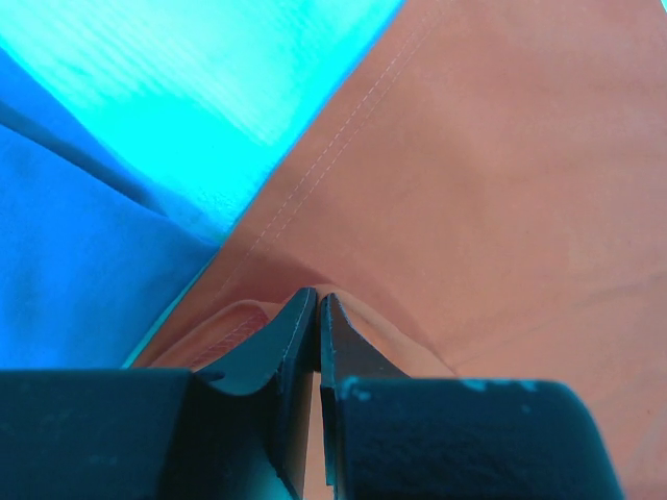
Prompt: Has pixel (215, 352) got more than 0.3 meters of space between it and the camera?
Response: no

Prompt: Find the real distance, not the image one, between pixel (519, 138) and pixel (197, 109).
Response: 0.161 meters

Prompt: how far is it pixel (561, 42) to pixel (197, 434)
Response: 0.248 meters

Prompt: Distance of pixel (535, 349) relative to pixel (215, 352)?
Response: 0.207 meters

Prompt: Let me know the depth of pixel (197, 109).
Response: 0.149 meters

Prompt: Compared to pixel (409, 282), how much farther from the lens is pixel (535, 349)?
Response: 0.057 meters

